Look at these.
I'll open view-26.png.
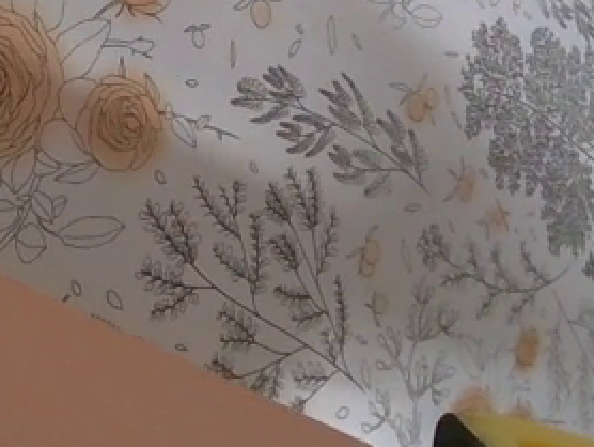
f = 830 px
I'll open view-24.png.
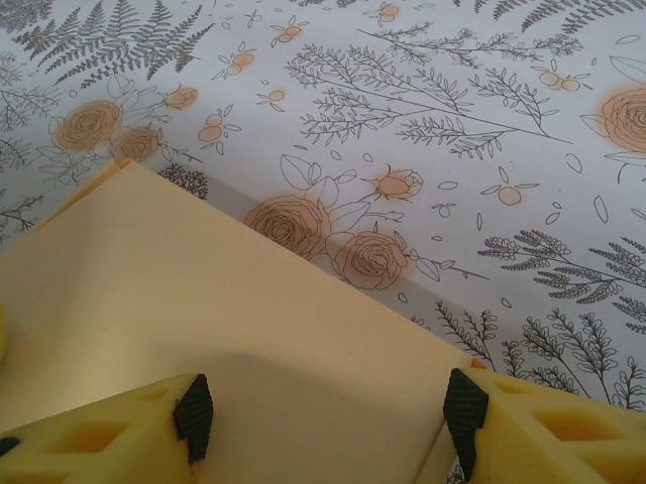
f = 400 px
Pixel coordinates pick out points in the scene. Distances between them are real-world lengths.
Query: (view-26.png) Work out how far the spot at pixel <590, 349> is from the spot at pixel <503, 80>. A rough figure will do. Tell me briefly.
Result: ~0.16 meters
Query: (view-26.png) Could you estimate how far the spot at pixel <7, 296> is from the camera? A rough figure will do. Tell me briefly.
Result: 0.18 meters, roughly.
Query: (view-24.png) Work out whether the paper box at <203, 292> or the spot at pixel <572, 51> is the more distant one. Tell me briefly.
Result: The spot at pixel <572, 51> is farther.
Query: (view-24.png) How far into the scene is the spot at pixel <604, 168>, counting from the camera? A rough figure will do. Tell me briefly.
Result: Looks like 0.17 meters.
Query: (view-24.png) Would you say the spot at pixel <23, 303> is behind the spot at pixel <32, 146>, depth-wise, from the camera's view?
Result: no
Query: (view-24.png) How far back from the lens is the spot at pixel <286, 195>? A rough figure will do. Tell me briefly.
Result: About 0.18 meters from the camera.
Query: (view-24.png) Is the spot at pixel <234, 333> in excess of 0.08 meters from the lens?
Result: yes
